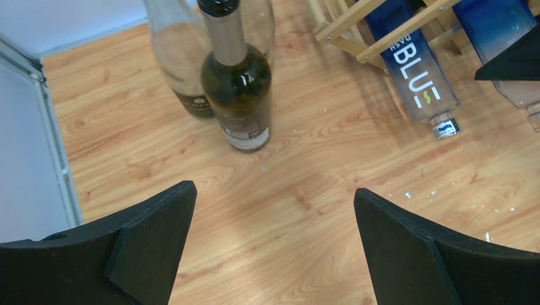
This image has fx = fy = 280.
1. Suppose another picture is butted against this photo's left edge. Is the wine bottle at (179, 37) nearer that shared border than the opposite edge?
Yes.
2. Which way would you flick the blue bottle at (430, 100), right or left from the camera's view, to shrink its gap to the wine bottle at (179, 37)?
Left.
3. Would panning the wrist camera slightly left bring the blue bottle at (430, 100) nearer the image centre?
No.
